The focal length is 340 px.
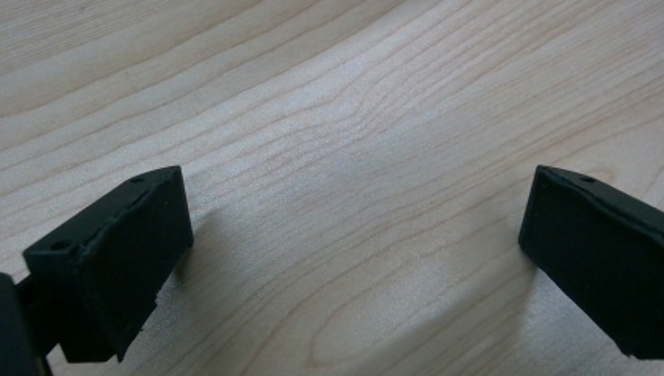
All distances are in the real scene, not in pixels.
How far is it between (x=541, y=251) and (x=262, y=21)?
0.392ft

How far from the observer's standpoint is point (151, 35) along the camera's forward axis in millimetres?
125

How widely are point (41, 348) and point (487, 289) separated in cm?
9.7

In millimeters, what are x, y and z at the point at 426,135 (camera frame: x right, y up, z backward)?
(31, 17, -111)

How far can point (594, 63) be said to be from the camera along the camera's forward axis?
123 millimetres

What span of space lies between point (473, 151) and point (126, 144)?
11.1 cm

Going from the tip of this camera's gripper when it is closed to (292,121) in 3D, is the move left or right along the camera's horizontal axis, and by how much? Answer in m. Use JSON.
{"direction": "left", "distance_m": 0.023}

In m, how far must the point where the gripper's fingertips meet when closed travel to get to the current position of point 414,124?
0.029

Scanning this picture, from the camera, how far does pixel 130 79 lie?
11.8 centimetres

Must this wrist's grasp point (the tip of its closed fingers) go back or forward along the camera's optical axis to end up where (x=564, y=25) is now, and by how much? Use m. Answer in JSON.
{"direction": "forward", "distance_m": 0.018}

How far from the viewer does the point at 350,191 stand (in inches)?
4.07

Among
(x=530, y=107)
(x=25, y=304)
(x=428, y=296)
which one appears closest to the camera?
(x=25, y=304)

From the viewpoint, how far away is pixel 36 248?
5.3cm

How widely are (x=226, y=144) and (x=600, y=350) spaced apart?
119 mm

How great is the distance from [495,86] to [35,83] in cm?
16.0

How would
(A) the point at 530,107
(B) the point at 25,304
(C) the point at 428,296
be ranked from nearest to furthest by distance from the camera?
(B) the point at 25,304
(C) the point at 428,296
(A) the point at 530,107

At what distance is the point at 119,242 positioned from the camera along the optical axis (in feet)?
0.203

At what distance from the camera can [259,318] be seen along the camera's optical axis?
0.090 meters

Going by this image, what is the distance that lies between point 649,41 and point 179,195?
172mm

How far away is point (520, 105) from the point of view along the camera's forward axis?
0.116 metres

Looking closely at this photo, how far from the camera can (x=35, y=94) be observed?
11.5 cm

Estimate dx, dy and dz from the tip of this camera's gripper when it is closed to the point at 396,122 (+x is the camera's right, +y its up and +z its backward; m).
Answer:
(0.012, 0.024, -0.001)

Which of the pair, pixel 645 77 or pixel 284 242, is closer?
pixel 284 242

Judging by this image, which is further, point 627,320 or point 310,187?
point 310,187

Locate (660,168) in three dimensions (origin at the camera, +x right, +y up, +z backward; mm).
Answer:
(104, 6, -107)

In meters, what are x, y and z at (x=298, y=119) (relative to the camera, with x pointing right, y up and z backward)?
(-0.011, 0.023, -0.113)

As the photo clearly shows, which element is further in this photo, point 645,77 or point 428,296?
point 645,77
